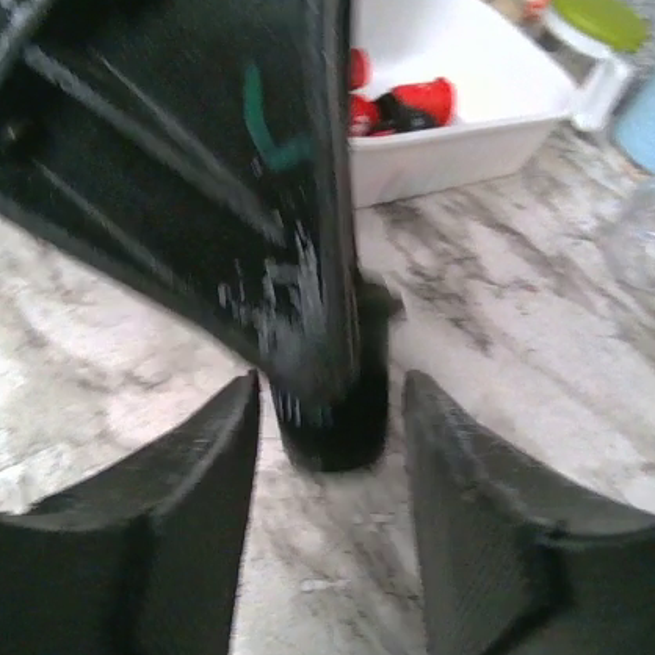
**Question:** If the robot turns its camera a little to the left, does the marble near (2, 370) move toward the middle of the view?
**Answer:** yes

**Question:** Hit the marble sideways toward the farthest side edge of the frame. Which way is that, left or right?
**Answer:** right

